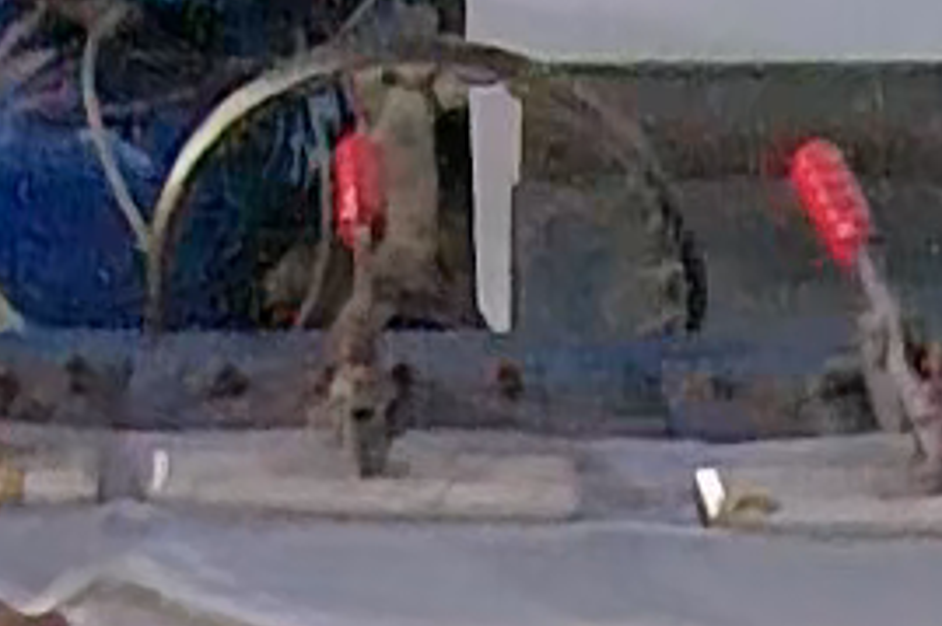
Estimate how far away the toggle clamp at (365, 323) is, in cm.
77.8
